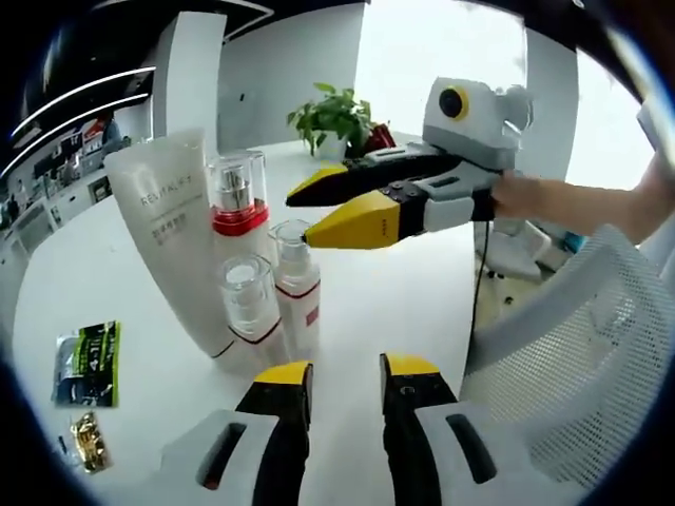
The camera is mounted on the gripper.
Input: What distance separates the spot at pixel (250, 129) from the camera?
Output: 106.1 in
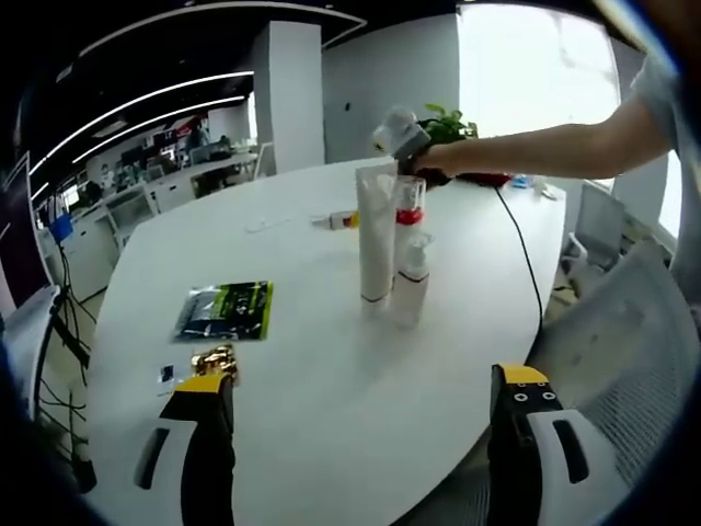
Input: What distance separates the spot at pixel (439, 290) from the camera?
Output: 13.2 in
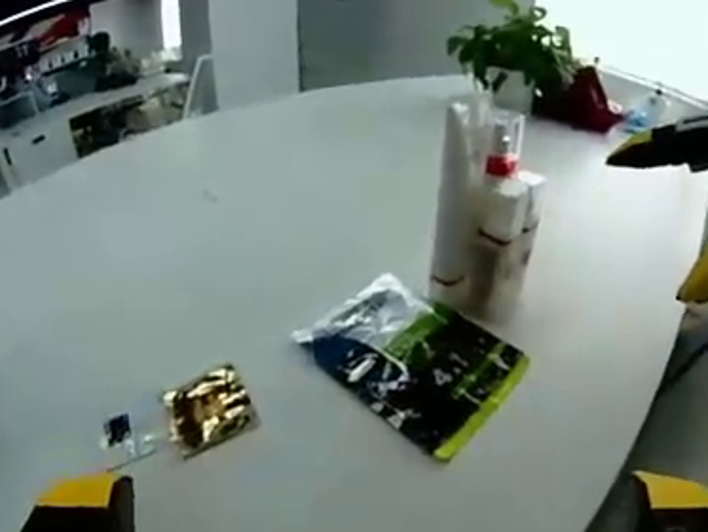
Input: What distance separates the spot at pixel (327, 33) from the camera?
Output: 125.4 in
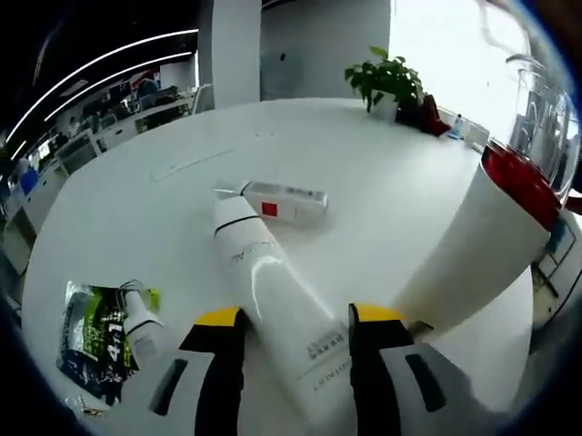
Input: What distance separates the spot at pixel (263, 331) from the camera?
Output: 4.0 in
